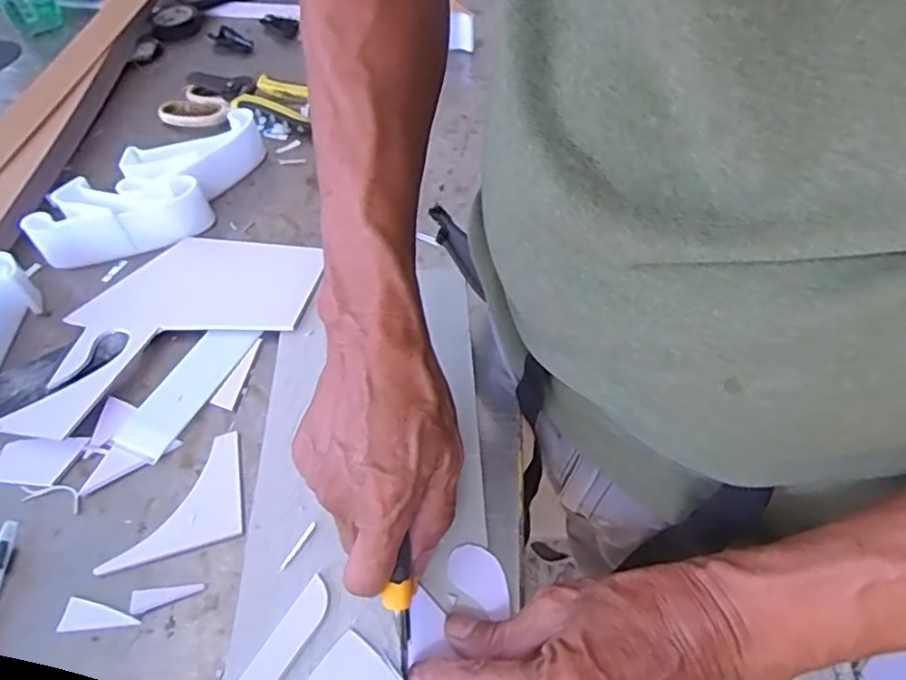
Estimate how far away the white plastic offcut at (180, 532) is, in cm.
38.2
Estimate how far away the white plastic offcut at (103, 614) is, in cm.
34.4
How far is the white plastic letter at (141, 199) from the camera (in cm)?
54.9
